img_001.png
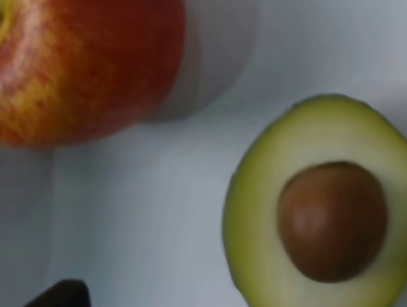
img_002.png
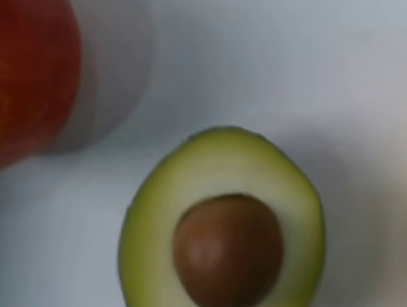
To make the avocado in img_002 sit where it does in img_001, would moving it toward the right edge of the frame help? Yes
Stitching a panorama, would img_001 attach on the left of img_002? Yes
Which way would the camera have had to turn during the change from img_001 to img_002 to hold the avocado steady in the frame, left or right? Left
